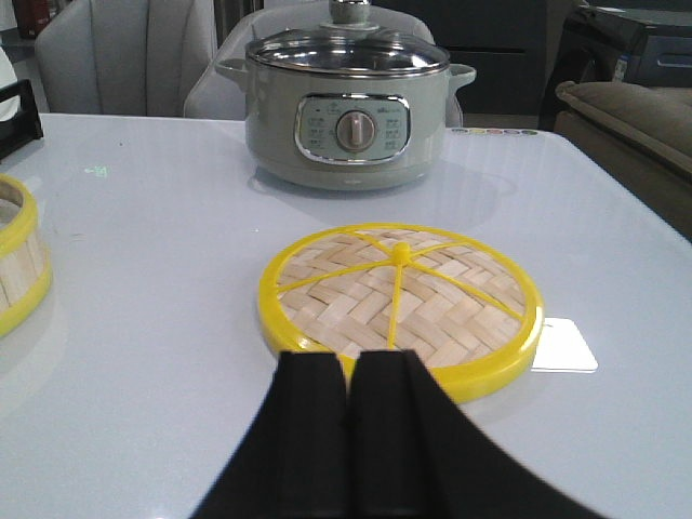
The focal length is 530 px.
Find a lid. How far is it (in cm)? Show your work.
Position in the image: (401, 298)
Opposite edges: (264, 271), (540, 338)
Apparent span = sqrt((540 - 264)^2 + (338 - 271)^2) = 284 px
True span ≈ 21.5 cm
Depth = focal length * true span / apparent span = 530 * 21.5 / 284 = 40.1 cm
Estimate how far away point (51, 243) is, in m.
0.497
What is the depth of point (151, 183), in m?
0.630
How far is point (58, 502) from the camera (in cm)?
27.2
